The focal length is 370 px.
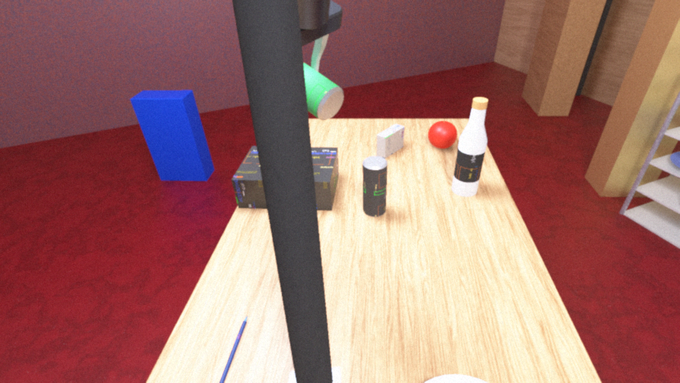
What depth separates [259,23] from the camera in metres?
0.22

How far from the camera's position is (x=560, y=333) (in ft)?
1.93

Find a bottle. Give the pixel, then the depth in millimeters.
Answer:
(470, 151), 824 millimeters

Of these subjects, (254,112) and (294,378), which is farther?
(294,378)

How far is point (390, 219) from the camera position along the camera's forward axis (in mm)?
836

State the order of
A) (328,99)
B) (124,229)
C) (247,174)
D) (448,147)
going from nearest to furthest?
(328,99), (247,174), (448,147), (124,229)

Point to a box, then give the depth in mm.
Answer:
[390, 140], 1041 mm

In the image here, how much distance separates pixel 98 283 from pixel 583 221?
7.486ft

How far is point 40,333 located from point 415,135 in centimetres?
159.0

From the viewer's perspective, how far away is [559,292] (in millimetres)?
1483

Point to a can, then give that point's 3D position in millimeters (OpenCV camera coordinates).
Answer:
(374, 186), at (74, -11, 790)

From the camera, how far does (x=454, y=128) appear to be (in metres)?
1.05

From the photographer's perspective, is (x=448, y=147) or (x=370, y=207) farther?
(x=448, y=147)

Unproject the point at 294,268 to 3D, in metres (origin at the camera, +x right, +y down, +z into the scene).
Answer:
(-0.037, 0.063, 0.305)

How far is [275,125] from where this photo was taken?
24.7cm

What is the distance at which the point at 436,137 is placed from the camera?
1.05 meters

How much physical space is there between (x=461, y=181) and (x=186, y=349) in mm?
663

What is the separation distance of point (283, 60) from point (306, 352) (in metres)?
0.27

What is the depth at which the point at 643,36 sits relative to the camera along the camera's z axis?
167.0 cm

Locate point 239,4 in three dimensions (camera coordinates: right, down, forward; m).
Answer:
(-0.059, -0.109, 0.217)
